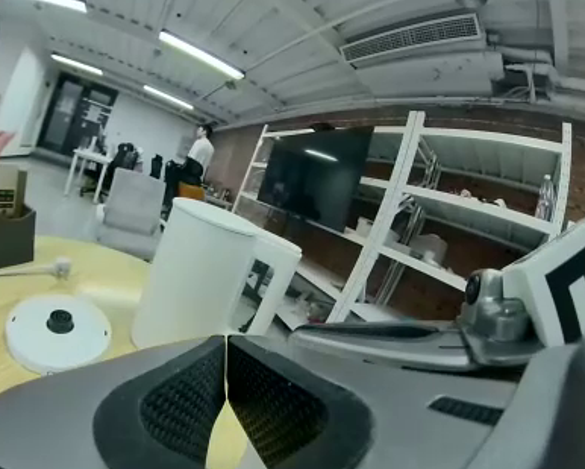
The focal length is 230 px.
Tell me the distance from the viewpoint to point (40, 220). The depth is 143.2 cm.
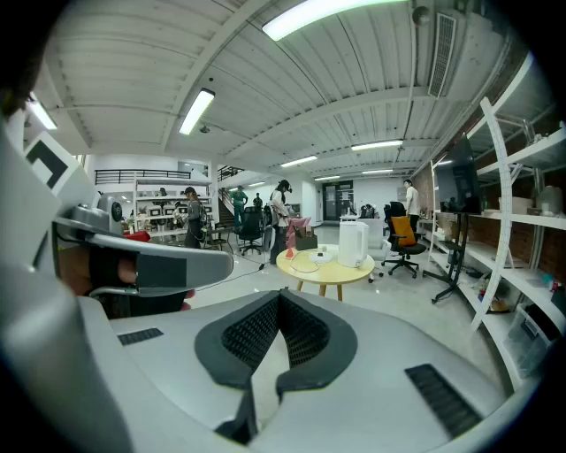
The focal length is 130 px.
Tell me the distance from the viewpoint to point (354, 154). The depth is 392.5 cm.
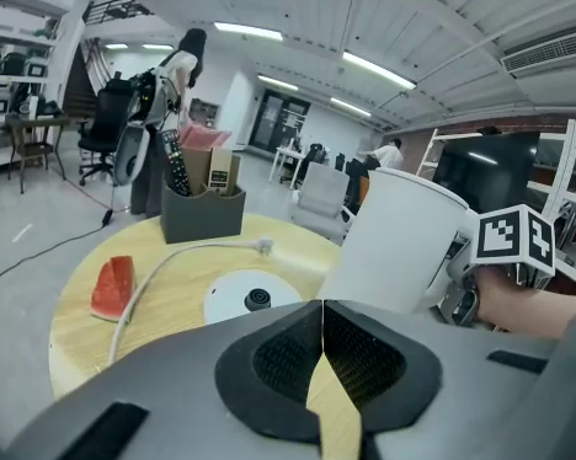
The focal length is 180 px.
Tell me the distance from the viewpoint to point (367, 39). The depth is 177.3 cm.
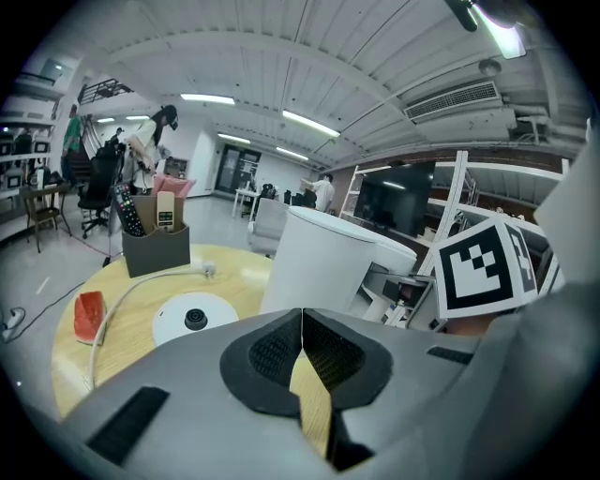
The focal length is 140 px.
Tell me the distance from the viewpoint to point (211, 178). The depth is 483.7 cm.
